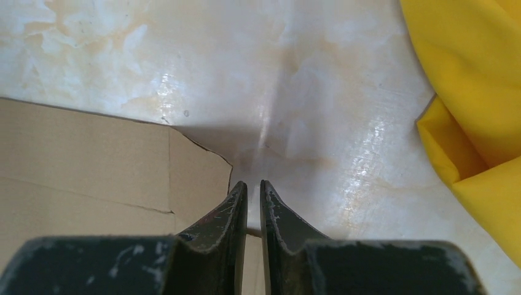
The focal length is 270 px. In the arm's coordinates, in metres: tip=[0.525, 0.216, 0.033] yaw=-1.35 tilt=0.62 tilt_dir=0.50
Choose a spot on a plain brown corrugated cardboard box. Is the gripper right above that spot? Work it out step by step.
Plain brown corrugated cardboard box: at (104, 175)
Spot straight below the gripper: (256, 181)
Offset right in the picture: about -0.104 m
Offset up in the picture: about -0.005 m, ignoring height (the point only appears above the landing spot because of the viewpoint)
Picture right, in the arm's axes = (cos(yaw), sin(yaw)) = (cos(-1.35), sin(-1.35)) = (0.219, -0.976)
Picture up, in the arm's axes = (-sin(yaw), cos(yaw)) = (0.976, 0.219)
Move = offset right * picture right + offset up * picture up = -0.104 * (0.219, -0.976) + (-0.005) * (0.976, 0.219) = (-0.028, 0.100) m
New position = tip + move = (0.525, 0.216) + (-0.028, 0.100) = (0.497, 0.316) m
Length of the move = sqrt((-0.028)^2 + 0.100^2) = 0.104 m
Lined up (within 0.02 m)? 0.104 >= 0.02, so no
